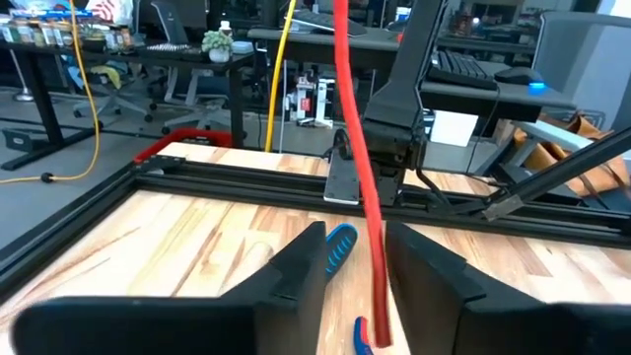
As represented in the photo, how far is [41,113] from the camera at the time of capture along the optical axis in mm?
2228

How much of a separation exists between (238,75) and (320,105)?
1215 millimetres

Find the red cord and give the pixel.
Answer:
(360, 168)

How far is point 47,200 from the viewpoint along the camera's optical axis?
1.74m

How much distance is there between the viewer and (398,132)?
390mm

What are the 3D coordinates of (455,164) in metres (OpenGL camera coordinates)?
(1.113, 0.137, -2.597)

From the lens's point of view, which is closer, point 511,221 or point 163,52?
point 511,221

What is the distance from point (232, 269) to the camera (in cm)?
35.3

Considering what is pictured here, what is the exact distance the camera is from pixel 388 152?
1.335 ft

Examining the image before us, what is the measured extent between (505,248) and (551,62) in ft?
3.43

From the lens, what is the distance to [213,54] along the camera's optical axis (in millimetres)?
1620

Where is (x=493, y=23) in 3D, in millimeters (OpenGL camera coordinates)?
(1785, 1609, -3225)

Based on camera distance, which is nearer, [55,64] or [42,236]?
[42,236]

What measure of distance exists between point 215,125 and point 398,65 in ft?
8.02

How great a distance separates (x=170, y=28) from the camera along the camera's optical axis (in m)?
2.20

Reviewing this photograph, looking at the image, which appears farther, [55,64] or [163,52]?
[55,64]

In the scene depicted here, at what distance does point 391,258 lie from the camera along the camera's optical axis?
0.304 ft

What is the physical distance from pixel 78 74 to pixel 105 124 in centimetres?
51.2
